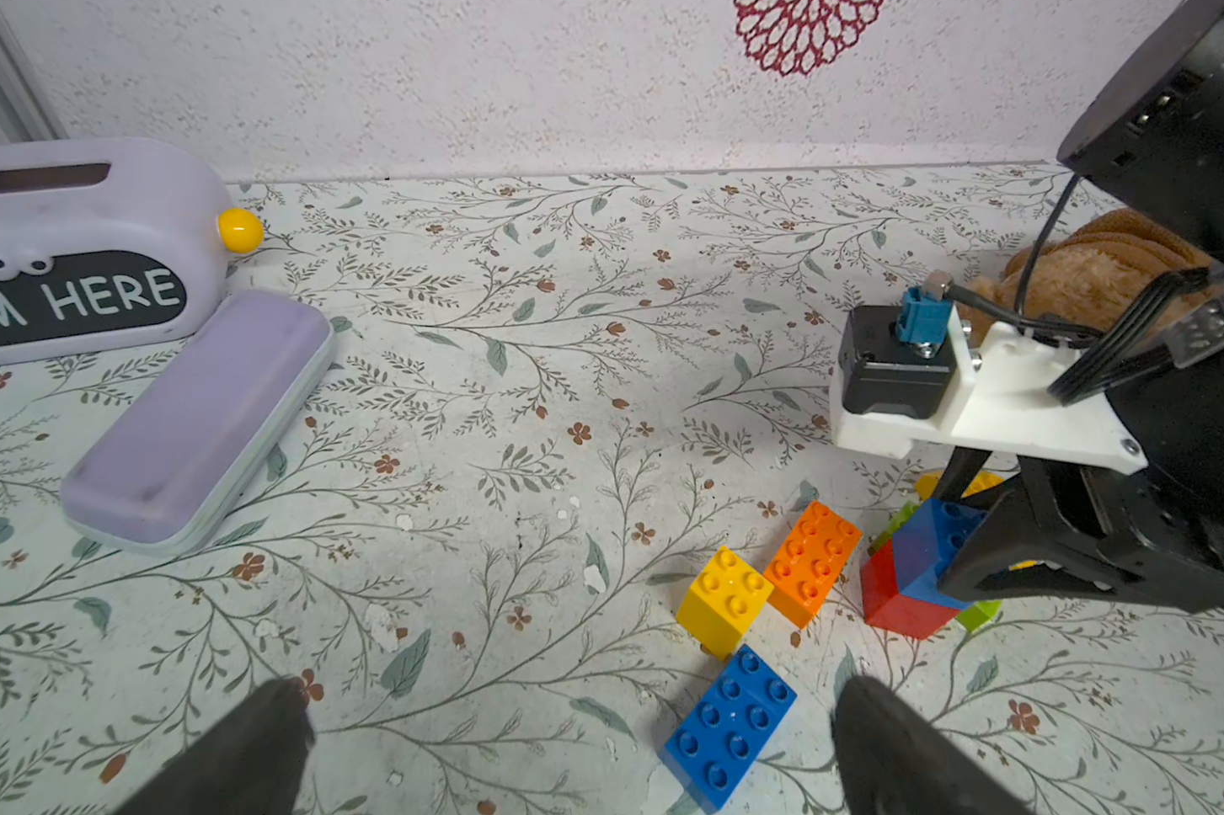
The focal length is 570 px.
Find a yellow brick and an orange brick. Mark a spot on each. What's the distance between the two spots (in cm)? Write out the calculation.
Yellow brick: at (727, 596), depth ≈ 27.4 cm
Orange brick: at (817, 551), depth ≈ 31.2 cm
Offset in the image plane ≈ 6.0 cm
Depth offset = 31.2 - 27.4 = 3.8 cm
Distance = √(offset in the image plane² + depth offset²) = √(6.0² + 3.8²) = 7.1 cm
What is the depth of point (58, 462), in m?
0.342
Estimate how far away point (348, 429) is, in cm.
36.8
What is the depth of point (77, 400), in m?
0.372
